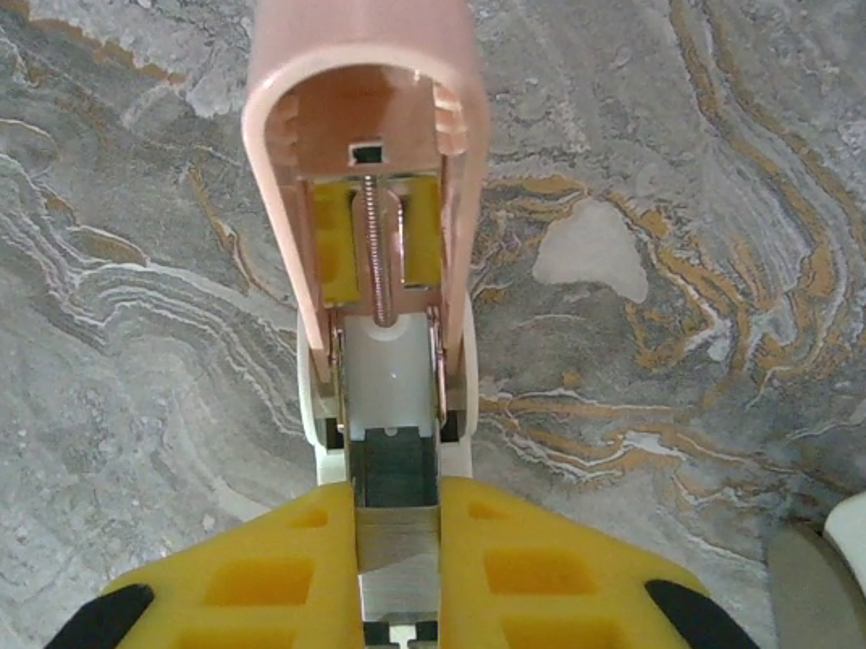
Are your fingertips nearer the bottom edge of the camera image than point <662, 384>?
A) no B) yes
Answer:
B) yes
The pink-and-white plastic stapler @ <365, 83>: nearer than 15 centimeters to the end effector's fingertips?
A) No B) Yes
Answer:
B) Yes
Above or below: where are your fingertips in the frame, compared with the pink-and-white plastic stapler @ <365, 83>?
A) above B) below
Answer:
B) below
